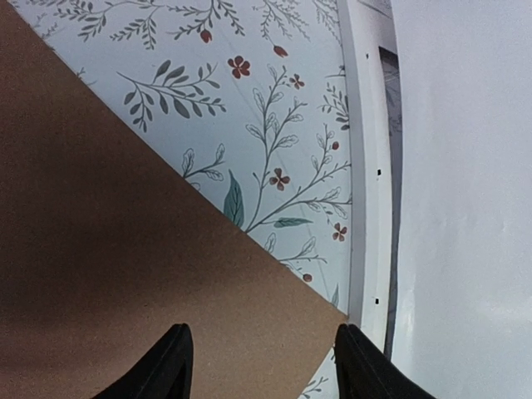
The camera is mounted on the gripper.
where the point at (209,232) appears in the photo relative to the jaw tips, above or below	Above.
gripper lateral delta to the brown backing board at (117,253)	Left 75 mm.
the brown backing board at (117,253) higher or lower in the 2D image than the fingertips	Higher.
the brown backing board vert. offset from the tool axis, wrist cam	Up 4 mm.
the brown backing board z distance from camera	130 mm.
